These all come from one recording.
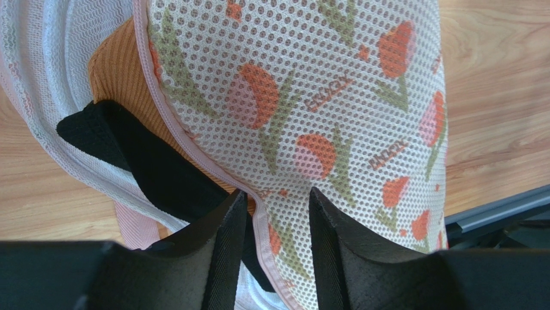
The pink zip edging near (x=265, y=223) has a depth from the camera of 14.8cm.
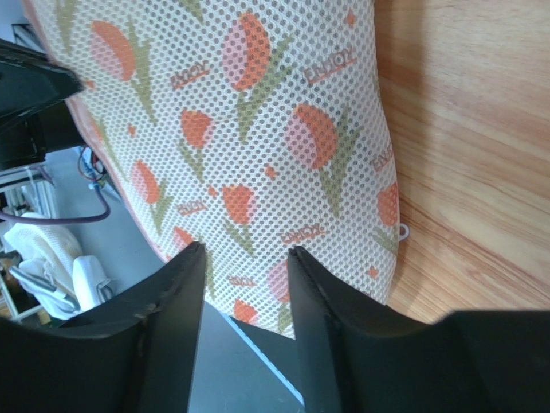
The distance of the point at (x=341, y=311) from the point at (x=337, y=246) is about 11.1cm.
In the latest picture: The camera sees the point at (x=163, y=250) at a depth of 23.5cm.
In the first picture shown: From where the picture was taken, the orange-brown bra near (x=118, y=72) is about 10.7cm away.
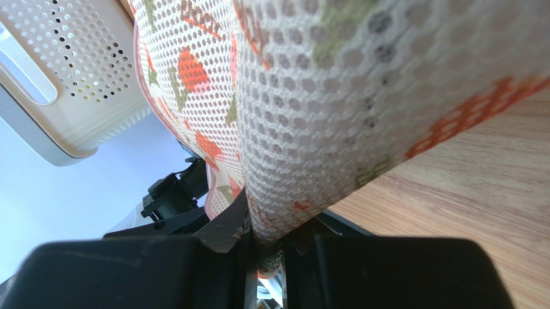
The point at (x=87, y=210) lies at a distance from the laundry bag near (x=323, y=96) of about 88.1cm.
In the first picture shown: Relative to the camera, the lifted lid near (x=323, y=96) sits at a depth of 12.7cm.
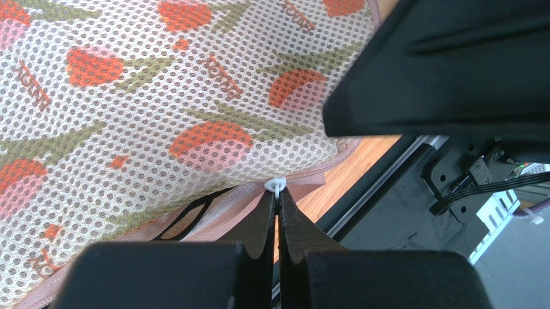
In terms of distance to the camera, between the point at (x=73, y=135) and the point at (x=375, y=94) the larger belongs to the point at (x=73, y=135).
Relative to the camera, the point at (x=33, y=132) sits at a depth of 11.2cm.
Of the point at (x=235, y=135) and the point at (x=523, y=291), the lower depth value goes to the point at (x=235, y=135).
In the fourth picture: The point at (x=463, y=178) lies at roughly 25.1cm from the camera.
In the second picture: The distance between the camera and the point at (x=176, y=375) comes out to 8.8cm.
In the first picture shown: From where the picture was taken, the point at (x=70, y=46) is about 11.4cm away.
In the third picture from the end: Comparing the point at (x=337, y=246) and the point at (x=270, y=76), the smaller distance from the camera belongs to the point at (x=270, y=76).
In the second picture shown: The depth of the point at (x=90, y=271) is 65.0cm.
